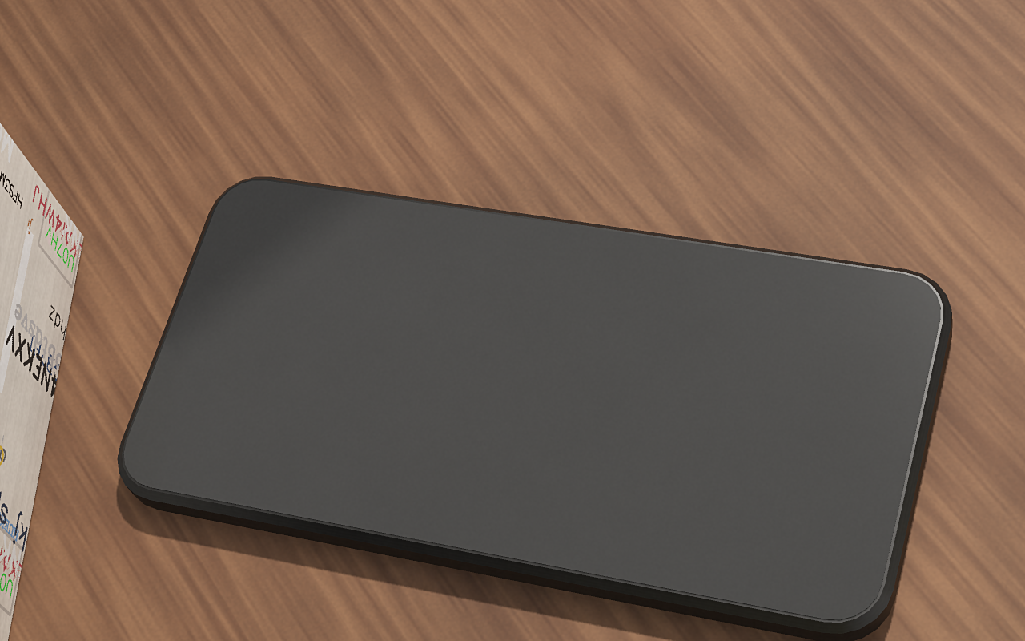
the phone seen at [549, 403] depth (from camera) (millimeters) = 426
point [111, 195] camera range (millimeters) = 480
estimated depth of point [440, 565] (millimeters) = 421
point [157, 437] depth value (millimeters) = 440
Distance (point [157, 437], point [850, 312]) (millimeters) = 138
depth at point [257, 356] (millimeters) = 444
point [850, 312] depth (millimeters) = 422
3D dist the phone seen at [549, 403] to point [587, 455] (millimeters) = 14
